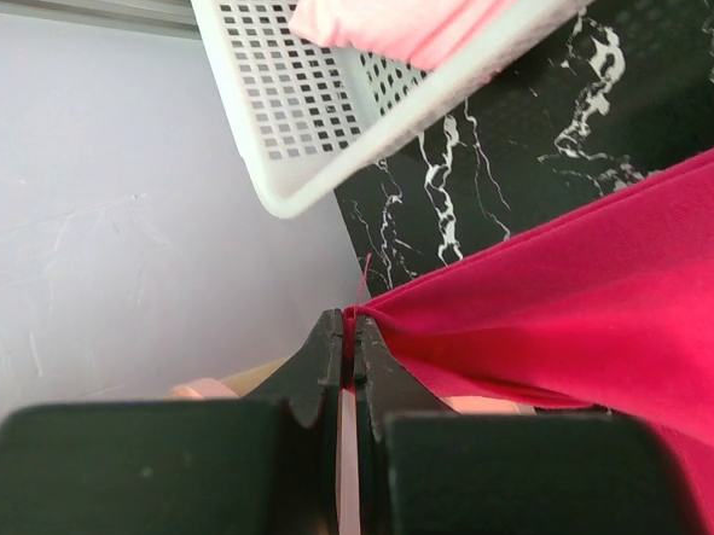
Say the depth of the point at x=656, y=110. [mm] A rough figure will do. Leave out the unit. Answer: 229
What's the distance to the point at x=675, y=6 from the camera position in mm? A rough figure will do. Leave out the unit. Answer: 216
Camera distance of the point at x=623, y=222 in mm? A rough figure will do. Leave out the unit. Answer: 150
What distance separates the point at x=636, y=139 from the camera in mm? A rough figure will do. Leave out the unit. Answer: 238
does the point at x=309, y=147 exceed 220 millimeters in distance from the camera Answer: yep
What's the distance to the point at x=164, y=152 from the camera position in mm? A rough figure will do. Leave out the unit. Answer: 397
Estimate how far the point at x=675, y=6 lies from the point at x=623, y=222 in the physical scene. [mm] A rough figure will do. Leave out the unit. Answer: 141
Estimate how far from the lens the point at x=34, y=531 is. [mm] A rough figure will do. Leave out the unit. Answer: 28
